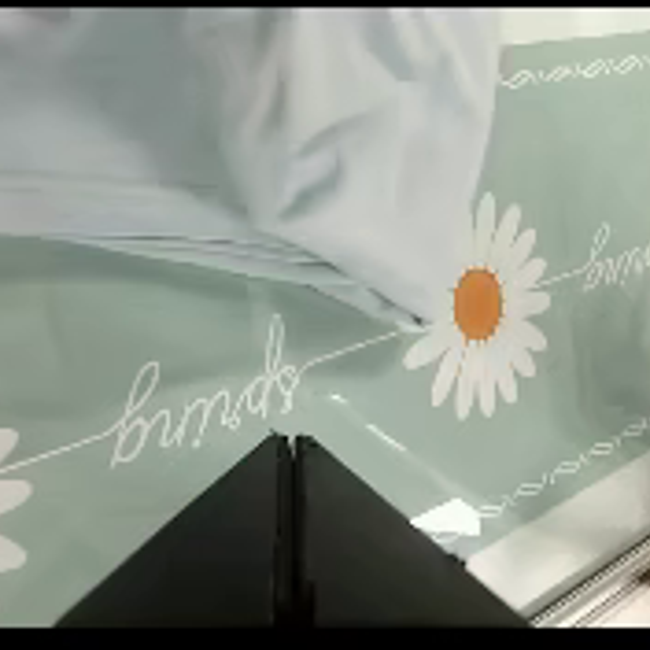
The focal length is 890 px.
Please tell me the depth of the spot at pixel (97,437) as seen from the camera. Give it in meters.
0.341
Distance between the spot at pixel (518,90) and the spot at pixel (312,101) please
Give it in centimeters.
14.2
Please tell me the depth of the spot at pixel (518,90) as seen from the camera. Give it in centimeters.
48.7
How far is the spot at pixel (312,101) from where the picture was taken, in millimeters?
403
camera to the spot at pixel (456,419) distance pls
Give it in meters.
0.461
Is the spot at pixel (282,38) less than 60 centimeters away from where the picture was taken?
yes
